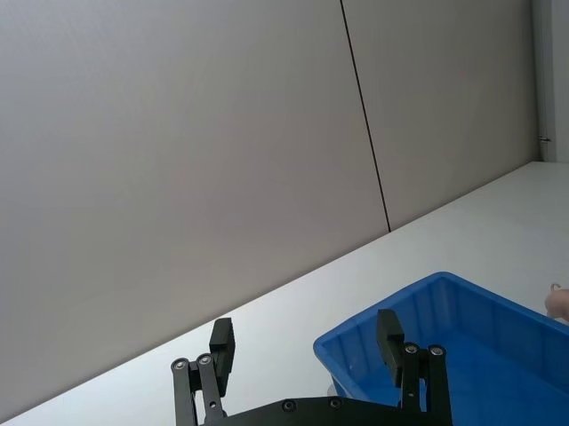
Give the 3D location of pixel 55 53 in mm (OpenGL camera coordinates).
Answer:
(-282, 189, -424)

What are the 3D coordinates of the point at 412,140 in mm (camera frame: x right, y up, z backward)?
(243, 128, -668)

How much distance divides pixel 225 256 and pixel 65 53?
0.347m

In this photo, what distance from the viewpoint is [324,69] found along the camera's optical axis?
57.1 centimetres

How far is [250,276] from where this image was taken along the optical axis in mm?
582

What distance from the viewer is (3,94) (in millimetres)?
410

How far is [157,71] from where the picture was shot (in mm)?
473

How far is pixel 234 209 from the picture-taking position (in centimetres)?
55.0

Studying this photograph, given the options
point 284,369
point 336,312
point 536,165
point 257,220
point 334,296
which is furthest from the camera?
point 536,165

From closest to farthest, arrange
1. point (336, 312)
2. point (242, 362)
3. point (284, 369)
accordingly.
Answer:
point (284, 369)
point (242, 362)
point (336, 312)

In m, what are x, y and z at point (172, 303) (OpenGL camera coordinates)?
(-0.173, -0.148, -0.535)

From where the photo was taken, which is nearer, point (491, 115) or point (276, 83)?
point (276, 83)

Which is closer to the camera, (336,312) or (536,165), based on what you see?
(336,312)

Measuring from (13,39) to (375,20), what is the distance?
20.37 inches

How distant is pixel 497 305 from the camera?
1.077ft

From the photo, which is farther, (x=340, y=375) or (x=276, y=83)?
(x=276, y=83)

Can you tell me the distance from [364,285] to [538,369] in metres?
0.252

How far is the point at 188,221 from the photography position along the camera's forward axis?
0.524m

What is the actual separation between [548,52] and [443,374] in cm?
82.7

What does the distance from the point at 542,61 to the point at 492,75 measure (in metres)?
0.122

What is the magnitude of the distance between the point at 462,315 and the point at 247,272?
0.325 metres

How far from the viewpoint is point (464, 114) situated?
0.702m

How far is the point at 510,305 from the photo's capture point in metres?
0.316
